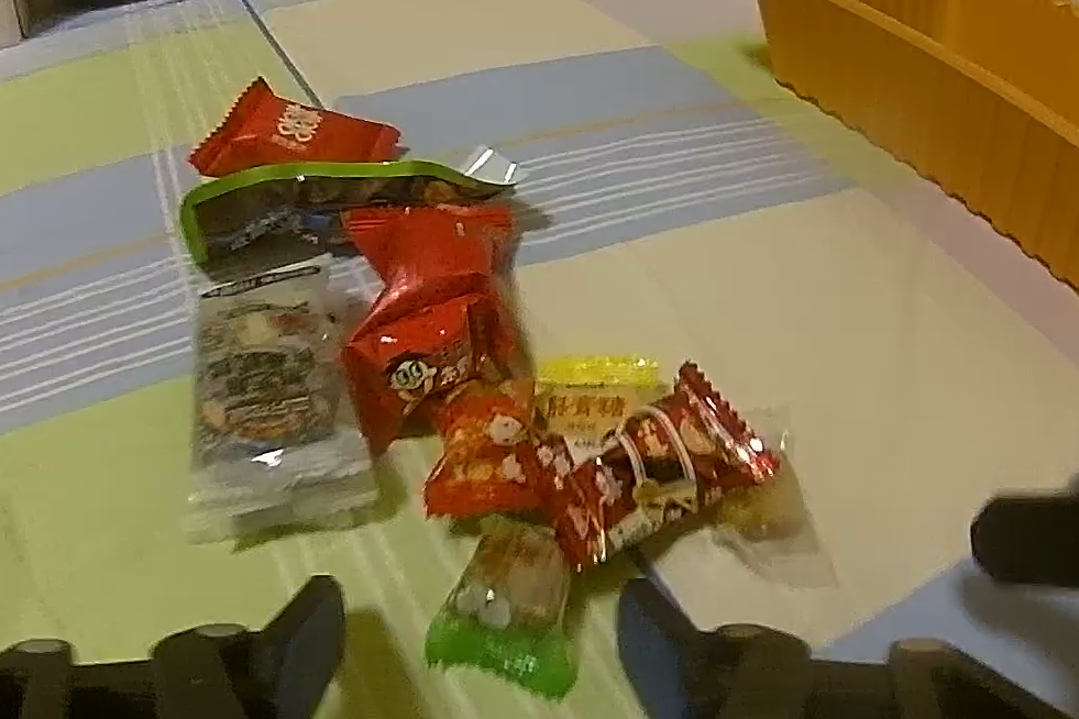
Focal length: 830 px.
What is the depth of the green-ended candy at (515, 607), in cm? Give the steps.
Real size ≈ 3.3 cm
Opposite edges: (495, 676), (539, 526)
Apparent size = √((539 − 495)² + (676 − 526)²) = 156 px
Distance = focal length × real size ÷ apparent size = 830 × 3.3 ÷ 156 = 17.6 cm
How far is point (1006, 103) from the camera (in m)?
0.233
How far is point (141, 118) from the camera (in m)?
0.345
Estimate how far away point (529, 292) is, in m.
0.252
